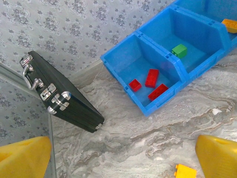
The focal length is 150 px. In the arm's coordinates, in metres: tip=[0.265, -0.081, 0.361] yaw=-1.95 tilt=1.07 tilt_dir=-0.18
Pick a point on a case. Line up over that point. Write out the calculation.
Case: pixel (75, 102)
Spot straight below the gripper: (170, 174)
Offset right in the picture ≈ -0.181 m
Offset up in the picture ≈ 0.147 m
Picture right, in the arm's axes = (cos(yaw), sin(yaw)) = (cos(-1.95), sin(-1.95)) = (-0.370, -0.929)
Picture up, in the arm's axes = (-sin(yaw), cos(yaw)) = (0.929, -0.370)
Move = offset right · picture right + offset up · picture up = -0.181 · (-0.370, -0.929) + 0.147 · (0.929, -0.370) = (0.204, 0.114) m
New position = tip + move = (0.265, -0.081) + (0.204, 0.114) = (0.469, 0.033) m
Length of the move = √(0.204² + 0.114²) = 0.234 m
Lined up to begin with (within 0.02 m)? 0.234 ≥ 0.02, so no
